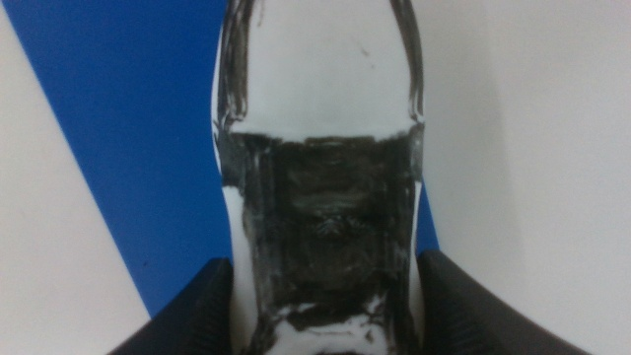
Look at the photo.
### Range to the shoe located at (320, 197)? Use centimeters.
approximately 9.1 cm

### Depth to the mat located at (129, 117), please. Use centimeters.
approximately 13.1 cm

### How much is the distance from the shoe located at (320, 197) to the mat located at (129, 117)? Use centimeters.
approximately 7.2 cm

### Check: the surface at (70, 163) nearer than 10 cm to camera? (yes/no)
no

### Which is farther out, the surface at (198, 221) or the surface at (383, 81)?
the surface at (198, 221)

### Tell me how far it is between the surface at (415, 274) and the surface at (147, 116). Use centimeters.
approximately 8.8 cm

### How far is the surface at (383, 81) from the surface at (70, 163)? Use centimeters.
approximately 9.7 cm

### Camera distance of the surface at (415, 274)? Use centimeters.
approximately 11.8 cm

